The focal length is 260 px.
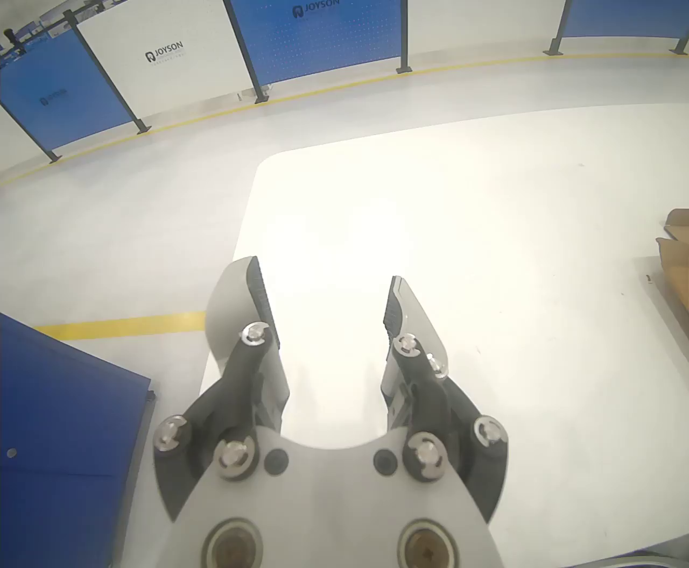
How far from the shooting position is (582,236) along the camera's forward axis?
29.0 centimetres

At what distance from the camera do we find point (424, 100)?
2.116 meters

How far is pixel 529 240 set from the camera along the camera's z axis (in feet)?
0.992

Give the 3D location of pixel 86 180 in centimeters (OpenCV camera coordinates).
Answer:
(-270.8, -112.1, 262.4)

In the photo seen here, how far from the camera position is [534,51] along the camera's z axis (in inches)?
89.88

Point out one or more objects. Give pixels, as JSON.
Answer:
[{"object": "carton", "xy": [676, 257]}]

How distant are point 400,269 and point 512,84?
9.046 feet

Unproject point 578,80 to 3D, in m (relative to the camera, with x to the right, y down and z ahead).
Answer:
(2.006, -1.676, 1.881)

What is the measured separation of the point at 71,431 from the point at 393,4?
360.6cm

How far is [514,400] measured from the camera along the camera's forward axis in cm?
20.9

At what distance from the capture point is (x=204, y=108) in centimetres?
293.9

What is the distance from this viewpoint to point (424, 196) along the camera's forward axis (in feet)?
1.254

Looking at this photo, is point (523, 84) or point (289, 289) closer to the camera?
point (289, 289)

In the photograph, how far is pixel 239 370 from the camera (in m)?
0.082

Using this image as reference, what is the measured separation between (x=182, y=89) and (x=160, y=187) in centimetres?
144.8

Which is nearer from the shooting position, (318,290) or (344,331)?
(344,331)

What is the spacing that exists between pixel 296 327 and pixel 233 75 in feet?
11.294

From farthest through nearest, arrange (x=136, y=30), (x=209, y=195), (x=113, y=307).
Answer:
(x=136, y=30)
(x=209, y=195)
(x=113, y=307)
